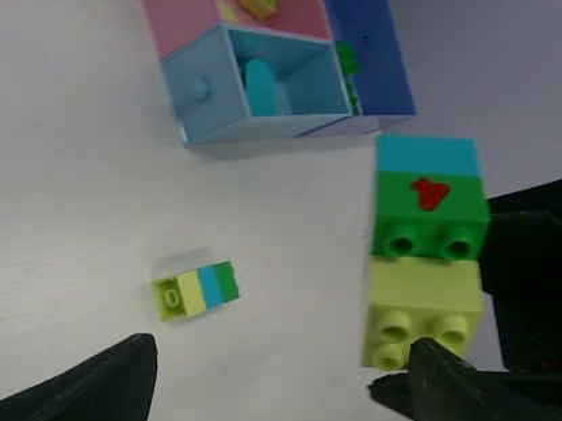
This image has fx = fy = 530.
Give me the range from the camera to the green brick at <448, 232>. Looks like 0.145m.
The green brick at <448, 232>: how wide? My estimate is 0.030m.
